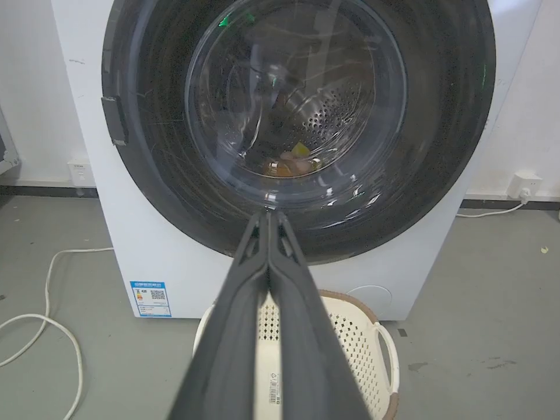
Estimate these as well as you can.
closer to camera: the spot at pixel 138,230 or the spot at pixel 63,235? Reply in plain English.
The spot at pixel 138,230 is closer to the camera.
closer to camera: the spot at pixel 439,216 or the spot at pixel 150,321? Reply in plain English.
The spot at pixel 439,216 is closer to the camera.
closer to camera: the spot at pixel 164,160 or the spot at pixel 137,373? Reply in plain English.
The spot at pixel 164,160 is closer to the camera.
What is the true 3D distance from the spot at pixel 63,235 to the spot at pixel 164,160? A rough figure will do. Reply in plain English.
About 743 millimetres.
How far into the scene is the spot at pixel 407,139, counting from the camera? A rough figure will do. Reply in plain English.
About 405 millimetres.
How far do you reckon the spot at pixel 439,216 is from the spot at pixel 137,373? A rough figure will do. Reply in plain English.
roughly 648 millimetres
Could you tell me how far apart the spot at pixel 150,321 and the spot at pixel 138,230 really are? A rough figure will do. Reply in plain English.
Approximately 277 millimetres.
